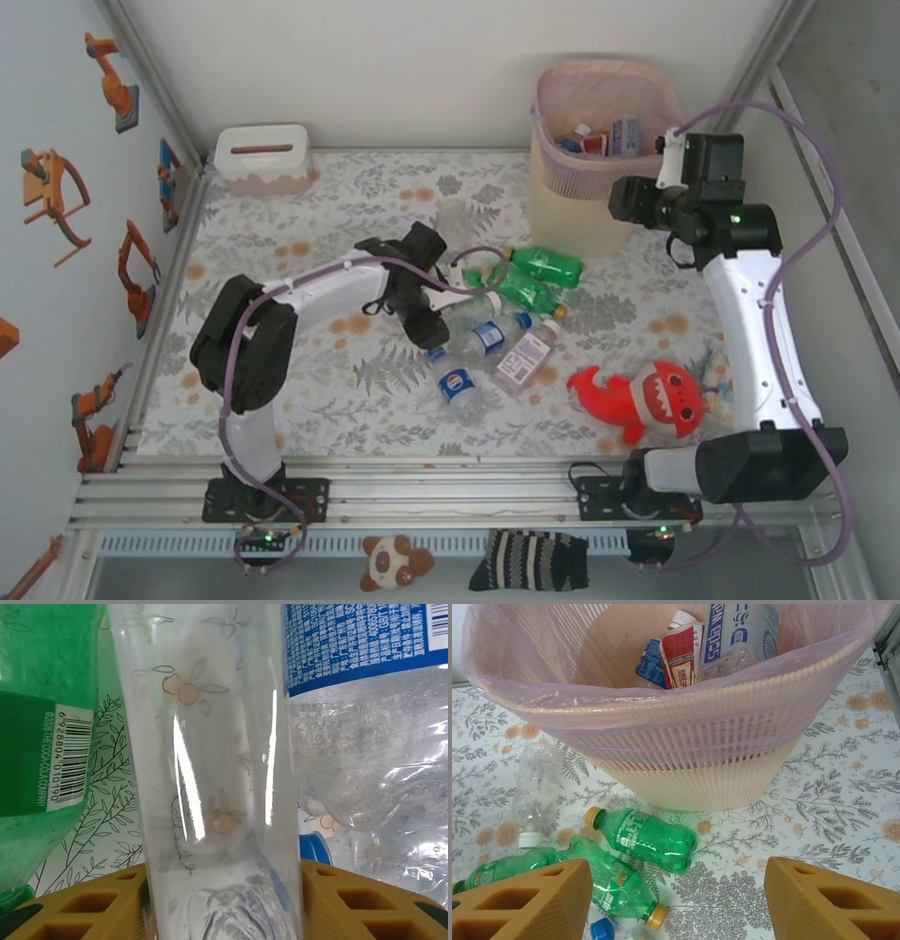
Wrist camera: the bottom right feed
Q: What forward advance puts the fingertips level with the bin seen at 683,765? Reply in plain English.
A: Close to 0.120 m.
